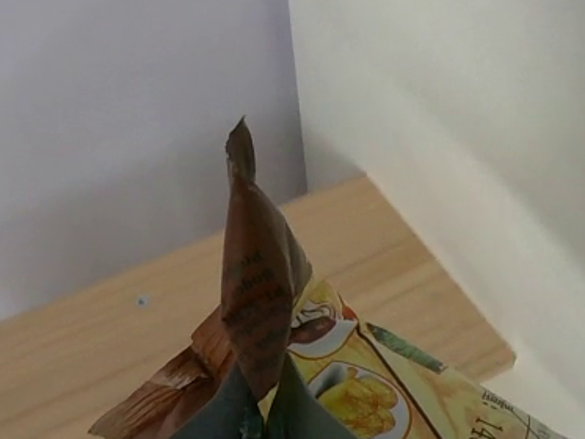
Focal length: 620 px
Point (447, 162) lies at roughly 39 cm from the camera.
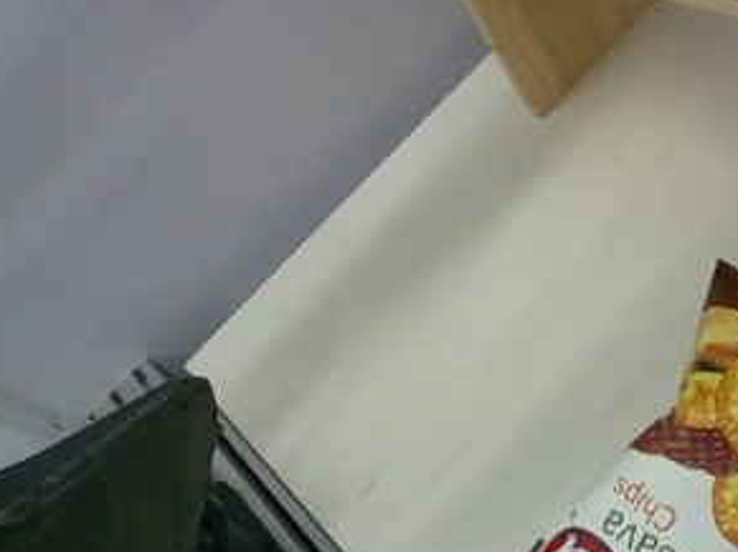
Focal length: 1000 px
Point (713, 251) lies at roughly 69 cm from the camera.
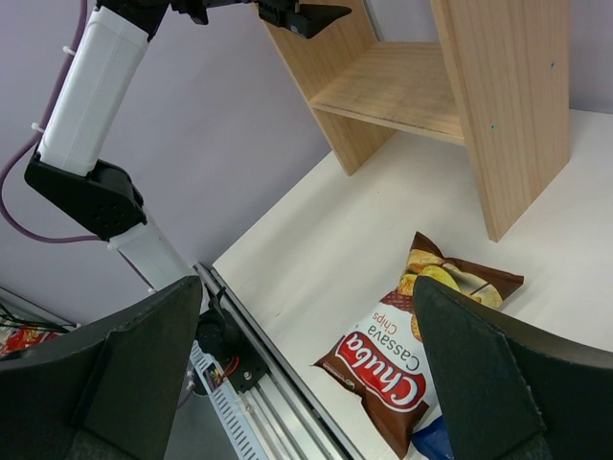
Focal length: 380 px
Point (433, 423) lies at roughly 47 cm from the camera.
